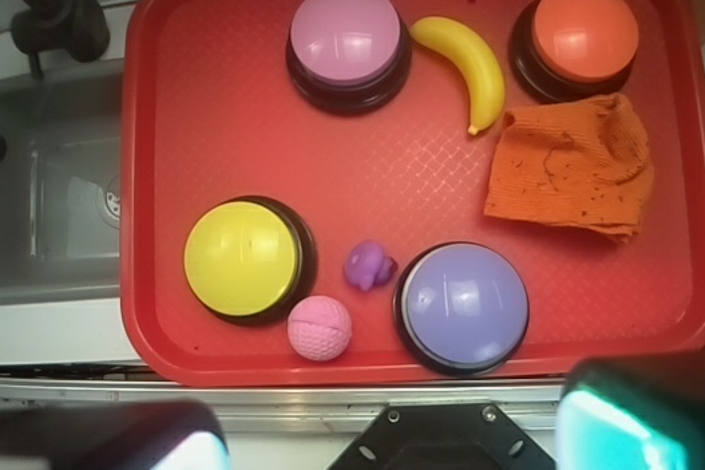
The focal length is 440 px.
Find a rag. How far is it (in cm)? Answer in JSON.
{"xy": [575, 165], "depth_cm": 28.5}
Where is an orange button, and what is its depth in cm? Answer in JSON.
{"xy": [581, 31], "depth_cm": 27.9}
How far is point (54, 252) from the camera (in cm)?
31.6
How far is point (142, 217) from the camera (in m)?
0.302
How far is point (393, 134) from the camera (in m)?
0.314
